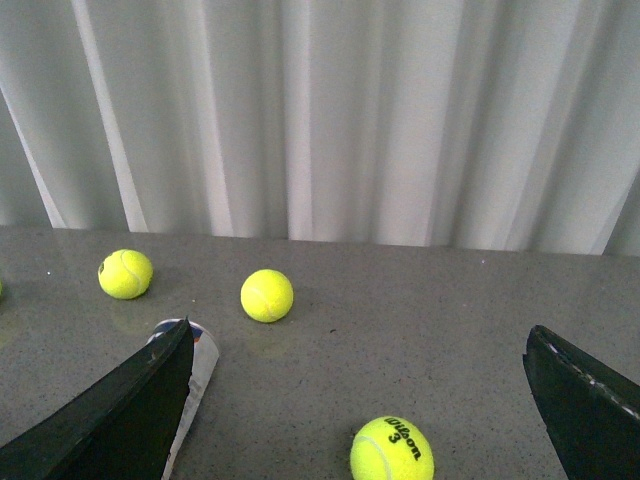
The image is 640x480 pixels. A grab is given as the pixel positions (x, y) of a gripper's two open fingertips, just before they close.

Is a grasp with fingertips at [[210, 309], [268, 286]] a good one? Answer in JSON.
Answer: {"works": false, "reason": "finger_hits_object"}

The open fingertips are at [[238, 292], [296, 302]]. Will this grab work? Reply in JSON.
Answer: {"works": true}

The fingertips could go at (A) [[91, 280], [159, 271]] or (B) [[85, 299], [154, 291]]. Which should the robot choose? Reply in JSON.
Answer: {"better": "A", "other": "misses"}

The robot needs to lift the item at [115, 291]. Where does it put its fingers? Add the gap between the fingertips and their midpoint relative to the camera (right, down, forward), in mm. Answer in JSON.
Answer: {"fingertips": [[93, 279], [157, 272]], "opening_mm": 85, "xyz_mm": [-274, 44, 559]}

